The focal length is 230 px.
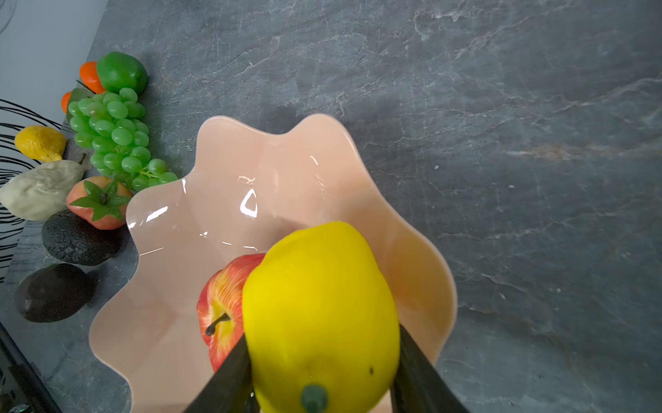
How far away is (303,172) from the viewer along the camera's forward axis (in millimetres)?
167

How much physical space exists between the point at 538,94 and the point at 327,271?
18.9 centimetres

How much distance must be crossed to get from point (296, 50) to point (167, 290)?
251 mm

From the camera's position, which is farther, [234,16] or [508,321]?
[234,16]

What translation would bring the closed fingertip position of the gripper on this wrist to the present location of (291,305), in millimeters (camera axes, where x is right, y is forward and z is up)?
(-8, -27, 23)

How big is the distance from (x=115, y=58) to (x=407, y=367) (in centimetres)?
43.9

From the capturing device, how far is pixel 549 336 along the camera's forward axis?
0.133 meters

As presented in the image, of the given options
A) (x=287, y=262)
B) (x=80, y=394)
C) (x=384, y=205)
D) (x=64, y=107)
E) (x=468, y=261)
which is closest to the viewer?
(x=287, y=262)

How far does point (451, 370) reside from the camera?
147 millimetres

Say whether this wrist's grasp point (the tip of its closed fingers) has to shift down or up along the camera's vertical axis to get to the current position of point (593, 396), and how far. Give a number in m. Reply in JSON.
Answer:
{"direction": "down", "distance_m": 0.045}

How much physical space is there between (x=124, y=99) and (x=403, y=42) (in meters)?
0.340

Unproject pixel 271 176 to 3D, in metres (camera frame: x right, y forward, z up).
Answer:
(-0.042, 0.186, 0.021)

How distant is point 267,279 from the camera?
73mm

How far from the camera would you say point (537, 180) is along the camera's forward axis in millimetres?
147

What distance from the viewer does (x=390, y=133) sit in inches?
7.44

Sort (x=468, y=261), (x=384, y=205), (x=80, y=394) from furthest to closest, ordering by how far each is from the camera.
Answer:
(x=80, y=394), (x=468, y=261), (x=384, y=205)

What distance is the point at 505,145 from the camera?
0.157 m

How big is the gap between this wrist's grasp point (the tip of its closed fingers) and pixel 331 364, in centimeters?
3.4

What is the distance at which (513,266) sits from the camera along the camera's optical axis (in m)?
0.144

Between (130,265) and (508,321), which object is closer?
(508,321)

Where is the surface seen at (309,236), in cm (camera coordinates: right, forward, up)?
(-0.5, 8.2, -1.1)

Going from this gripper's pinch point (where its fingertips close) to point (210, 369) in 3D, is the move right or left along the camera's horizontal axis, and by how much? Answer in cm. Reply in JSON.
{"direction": "left", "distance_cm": 9.1}

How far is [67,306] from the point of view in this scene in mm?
267

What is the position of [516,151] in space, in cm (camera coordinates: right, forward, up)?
(12.9, 15.4, 3.3)

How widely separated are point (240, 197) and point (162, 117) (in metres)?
0.208

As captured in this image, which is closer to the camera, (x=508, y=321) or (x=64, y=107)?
(x=508, y=321)

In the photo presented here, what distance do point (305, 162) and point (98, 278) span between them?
1.107ft
